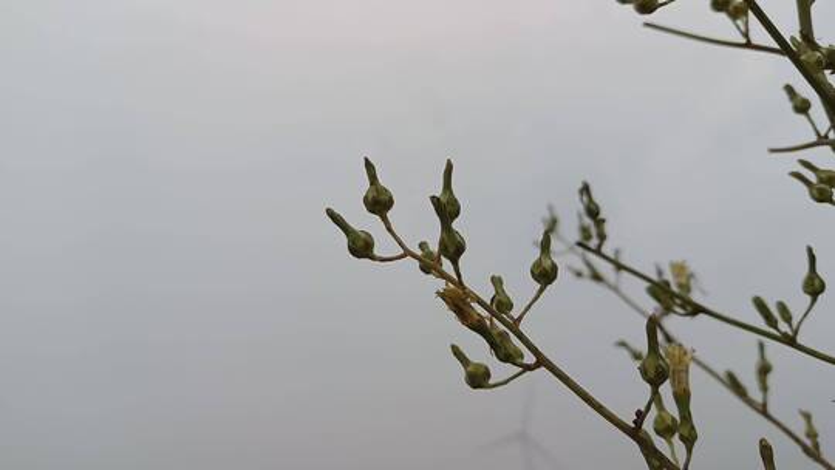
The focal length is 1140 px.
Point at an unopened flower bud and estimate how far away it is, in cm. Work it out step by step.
Location: (653, 357)
Endpoints: (651, 316), (654, 388)
Apparent span = √((654 − 651)² + (388 − 316)²) = 72 px
Physical span ≈ 1.1 cm
Distance from the camera = focal length × physical span ÷ apparent span = 1140 × 1.1 ÷ 72 = 17.4 cm
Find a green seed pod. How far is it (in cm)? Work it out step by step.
Location: (682, 393)
Endpoints: (676, 343), (688, 453)
Apparent span = √((688 − 676)² + (453 − 343)²) = 111 px
Physical span ≈ 1.8 cm
Distance from the camera = focal length × physical span ÷ apparent span = 1140 × 1.8 ÷ 111 = 18.5 cm
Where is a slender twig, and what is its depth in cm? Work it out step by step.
Location: (716, 40)
Endpoints: (644, 25), (784, 53)
Apparent span = √((784 − 644)² + (53 − 25)²) = 143 px
Physical span ≈ 2.7 cm
Distance from the camera = focal length × physical span ÷ apparent span = 1140 × 2.7 ÷ 143 = 21.5 cm
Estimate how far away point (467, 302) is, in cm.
18.2
